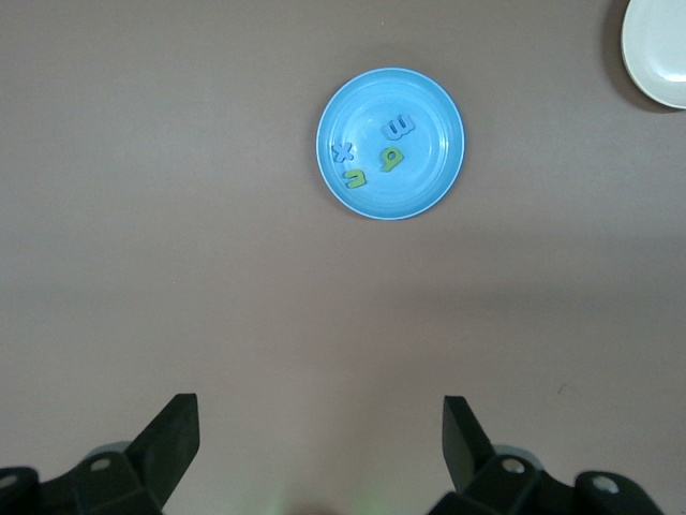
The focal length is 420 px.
> width check, the blue plate at pixel [391, 131] vs 30 cm: is it wider
Write 1 for yes and 0 for no.
0
> Distance of the blue plate at pixel [391, 131] from the lens? Tell me briefly.
Maybe 57.0 cm.
